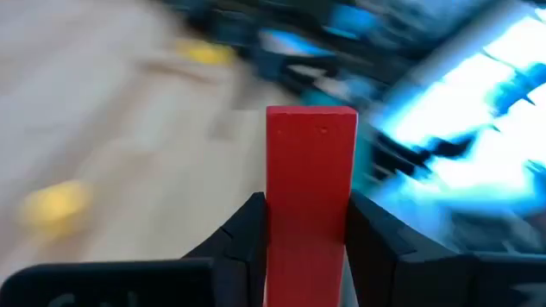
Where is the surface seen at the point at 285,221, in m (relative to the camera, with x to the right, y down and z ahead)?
(0.004, 0.023, 0.097)

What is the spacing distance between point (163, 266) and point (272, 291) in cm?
8.1

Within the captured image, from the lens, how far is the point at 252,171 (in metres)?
0.436

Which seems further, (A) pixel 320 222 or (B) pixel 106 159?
(B) pixel 106 159

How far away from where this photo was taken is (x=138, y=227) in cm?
30.2

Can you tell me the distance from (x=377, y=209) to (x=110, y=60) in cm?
42.6

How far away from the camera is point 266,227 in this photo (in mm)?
96

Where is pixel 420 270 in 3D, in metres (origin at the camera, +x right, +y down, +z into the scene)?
(0.029, 0.023, 0.054)

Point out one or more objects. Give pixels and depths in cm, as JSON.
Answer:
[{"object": "red bar block", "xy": [311, 163], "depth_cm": 9.1}]

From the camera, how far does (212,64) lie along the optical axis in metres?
0.512

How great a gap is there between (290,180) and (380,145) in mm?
679

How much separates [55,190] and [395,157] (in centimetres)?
69.6

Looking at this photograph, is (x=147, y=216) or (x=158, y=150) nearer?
(x=147, y=216)

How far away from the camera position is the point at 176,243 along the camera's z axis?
0.315 meters

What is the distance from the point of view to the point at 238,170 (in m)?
0.421

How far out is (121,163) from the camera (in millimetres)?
327

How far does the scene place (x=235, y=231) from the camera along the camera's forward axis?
7.2 cm

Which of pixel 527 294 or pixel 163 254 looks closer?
pixel 527 294
